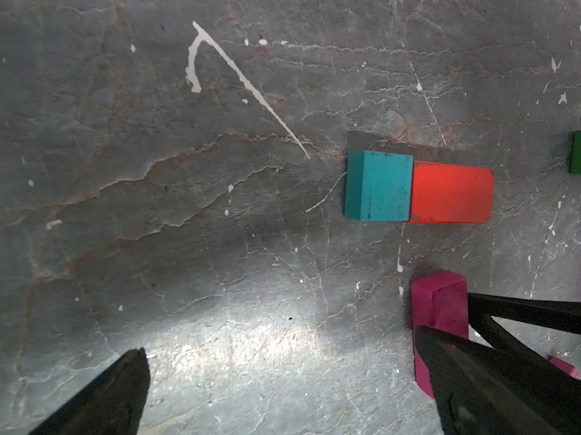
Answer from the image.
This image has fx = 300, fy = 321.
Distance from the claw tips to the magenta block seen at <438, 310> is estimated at 105 mm.
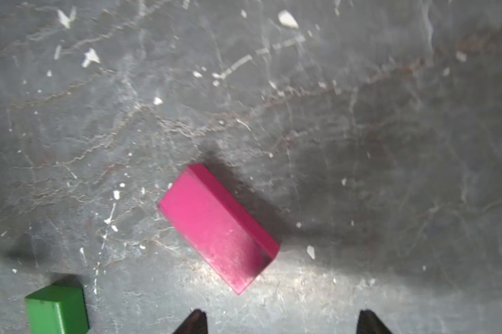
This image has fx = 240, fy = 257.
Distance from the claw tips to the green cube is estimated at 154 mm.
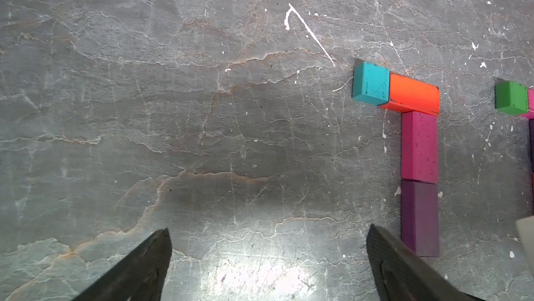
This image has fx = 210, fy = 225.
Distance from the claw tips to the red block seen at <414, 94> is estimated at 192 mm.
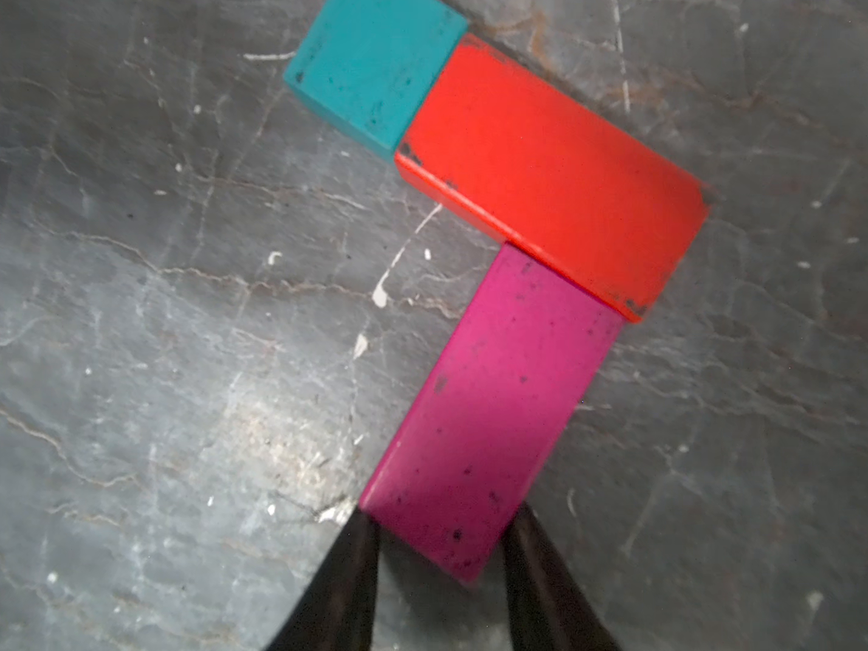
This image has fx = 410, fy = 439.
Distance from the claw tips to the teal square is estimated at 98 mm.
